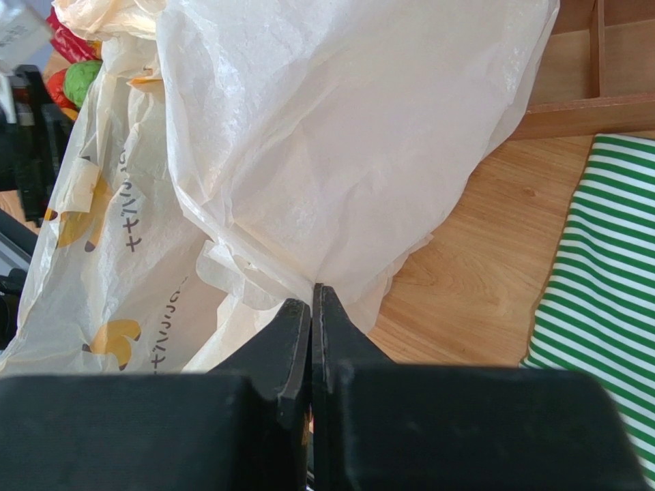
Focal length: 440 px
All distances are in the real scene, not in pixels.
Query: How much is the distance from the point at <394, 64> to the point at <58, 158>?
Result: ~10.8 inches
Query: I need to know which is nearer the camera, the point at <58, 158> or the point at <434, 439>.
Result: the point at <434, 439>
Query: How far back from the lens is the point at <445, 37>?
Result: ~5.5 inches
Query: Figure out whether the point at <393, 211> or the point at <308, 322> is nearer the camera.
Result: the point at <308, 322>
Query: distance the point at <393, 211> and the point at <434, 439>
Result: ~4.6 inches
